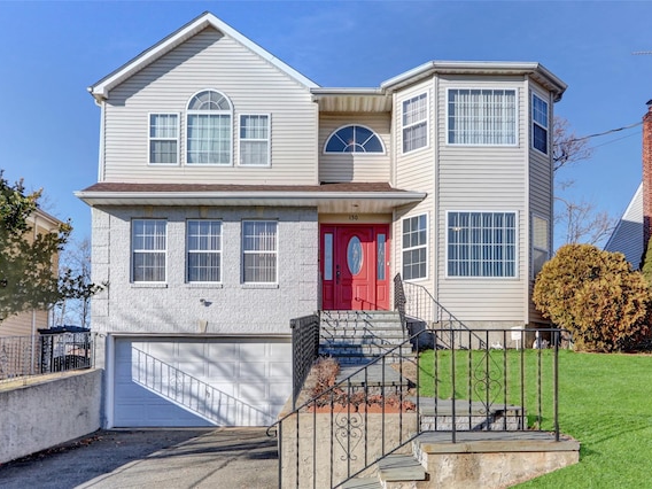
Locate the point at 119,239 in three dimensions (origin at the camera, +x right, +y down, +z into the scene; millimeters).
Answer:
(-4700, -118, 13429)

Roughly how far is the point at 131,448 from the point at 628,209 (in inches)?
765

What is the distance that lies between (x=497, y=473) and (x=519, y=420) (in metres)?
1.05

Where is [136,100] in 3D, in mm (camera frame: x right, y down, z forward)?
(-4650, -3528, 14405)

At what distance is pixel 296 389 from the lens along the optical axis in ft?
24.8

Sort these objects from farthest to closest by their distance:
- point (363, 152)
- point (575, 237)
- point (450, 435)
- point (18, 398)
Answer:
point (575, 237) > point (363, 152) > point (18, 398) > point (450, 435)

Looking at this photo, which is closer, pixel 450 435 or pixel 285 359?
pixel 450 435

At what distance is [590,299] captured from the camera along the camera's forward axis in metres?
11.5

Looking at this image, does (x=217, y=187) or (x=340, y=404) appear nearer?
(x=340, y=404)

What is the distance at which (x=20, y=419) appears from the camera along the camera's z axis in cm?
1029

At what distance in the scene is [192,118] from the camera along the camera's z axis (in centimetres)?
1436

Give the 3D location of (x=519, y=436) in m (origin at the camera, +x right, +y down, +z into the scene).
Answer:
(1.97, 1.95, 5.91)

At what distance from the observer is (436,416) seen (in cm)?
641

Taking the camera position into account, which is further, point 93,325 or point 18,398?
point 93,325

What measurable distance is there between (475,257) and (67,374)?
9121 millimetres

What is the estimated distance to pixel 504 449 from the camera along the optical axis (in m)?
5.58

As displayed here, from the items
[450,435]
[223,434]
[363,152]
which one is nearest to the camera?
[450,435]

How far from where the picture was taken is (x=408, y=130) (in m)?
14.1

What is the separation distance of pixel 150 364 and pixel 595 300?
9.76 m

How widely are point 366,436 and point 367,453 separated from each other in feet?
0.96

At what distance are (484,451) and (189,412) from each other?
9349mm

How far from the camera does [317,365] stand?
9199mm

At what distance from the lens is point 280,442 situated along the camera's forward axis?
6639mm
